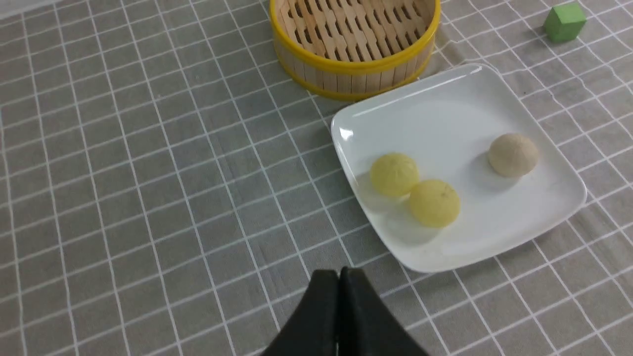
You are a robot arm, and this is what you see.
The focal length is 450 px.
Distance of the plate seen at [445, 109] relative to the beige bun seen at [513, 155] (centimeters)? It comes to 10.9 cm.
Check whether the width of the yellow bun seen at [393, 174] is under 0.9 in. No.
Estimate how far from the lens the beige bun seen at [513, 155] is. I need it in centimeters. 48.4 cm, roughly.
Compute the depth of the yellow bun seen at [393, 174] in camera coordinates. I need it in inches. It's roughly 18.8 in from the lens.
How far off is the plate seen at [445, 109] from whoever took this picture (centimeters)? Approximately 55.7 cm.
